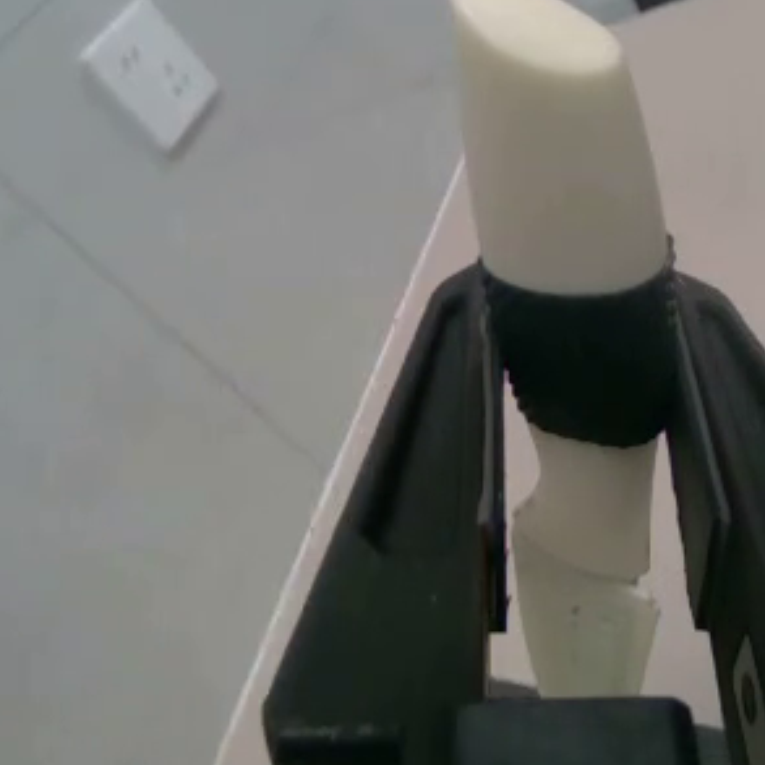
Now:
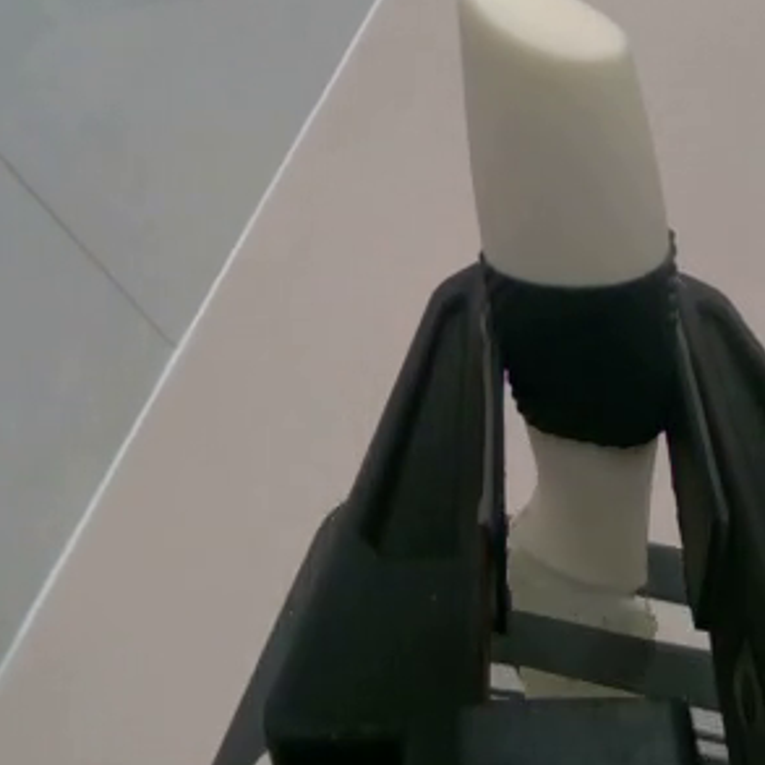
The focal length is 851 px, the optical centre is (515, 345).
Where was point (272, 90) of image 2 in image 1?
[389, 238]
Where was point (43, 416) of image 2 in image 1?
[233, 544]
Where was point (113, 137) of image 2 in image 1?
[268, 311]
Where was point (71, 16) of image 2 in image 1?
[231, 224]
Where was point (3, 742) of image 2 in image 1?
out of view
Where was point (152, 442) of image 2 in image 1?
[316, 555]
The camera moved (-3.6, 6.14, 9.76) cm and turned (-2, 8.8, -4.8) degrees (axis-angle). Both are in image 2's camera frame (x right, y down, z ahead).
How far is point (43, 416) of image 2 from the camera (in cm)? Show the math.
Same point in image 1: (233, 544)
Lens distortion: small
Corrected for the turn = (233, 544) rotated by (2, -8.8, 4.8) degrees = (66, 494)
Shift in y = 494 - 416 = 78 px
Pixels from centre = 494 - 345 = 149 px
Depth = (focal length * move down - pixels from centre * move ahead) / shift = (851 * 6.14 - 149 * 9.76) / 78 = (5225.14 - 1454.24) / 78 = 3770.9 / 78 = 48.3 cm
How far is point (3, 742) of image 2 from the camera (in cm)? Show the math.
Same point in image 1: out of view, so can't triangulate
Depth by eye: about 41.8 cm
